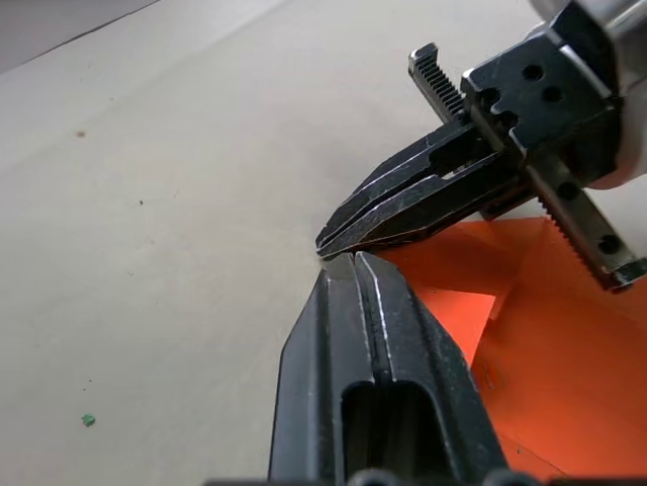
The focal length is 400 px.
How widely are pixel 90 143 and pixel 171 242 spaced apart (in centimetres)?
6.7

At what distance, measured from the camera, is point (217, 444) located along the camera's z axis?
11.2 cm

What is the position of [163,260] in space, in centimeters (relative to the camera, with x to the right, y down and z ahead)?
(-5.8, 0.7, 14.5)

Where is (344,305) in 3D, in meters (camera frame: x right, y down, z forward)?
(0.004, 0.011, 0.069)

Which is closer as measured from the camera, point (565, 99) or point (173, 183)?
point (565, 99)

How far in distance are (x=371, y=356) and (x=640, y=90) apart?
10.6 centimetres

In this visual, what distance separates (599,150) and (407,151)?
60 mm

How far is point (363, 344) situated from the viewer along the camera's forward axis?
6.2cm

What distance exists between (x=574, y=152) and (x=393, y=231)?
2.37 inches

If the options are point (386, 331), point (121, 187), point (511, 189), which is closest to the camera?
point (386, 331)

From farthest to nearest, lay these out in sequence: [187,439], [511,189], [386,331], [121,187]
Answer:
1. [121,187]
2. [511,189]
3. [187,439]
4. [386,331]

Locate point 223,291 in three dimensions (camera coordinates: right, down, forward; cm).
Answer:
(-3.5, 1.7, 14.1)

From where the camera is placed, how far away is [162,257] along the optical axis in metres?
0.145

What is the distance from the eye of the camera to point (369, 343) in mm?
63

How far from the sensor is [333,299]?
7.1cm

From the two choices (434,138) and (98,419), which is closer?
(98,419)

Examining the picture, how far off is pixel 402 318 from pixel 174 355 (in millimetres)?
87

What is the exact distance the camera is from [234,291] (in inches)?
5.56

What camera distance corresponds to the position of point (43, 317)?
0.127m

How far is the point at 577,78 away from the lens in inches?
4.52

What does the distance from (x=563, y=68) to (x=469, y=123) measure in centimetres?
3.1

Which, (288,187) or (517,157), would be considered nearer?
(517,157)

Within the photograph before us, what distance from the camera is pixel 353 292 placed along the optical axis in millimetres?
73
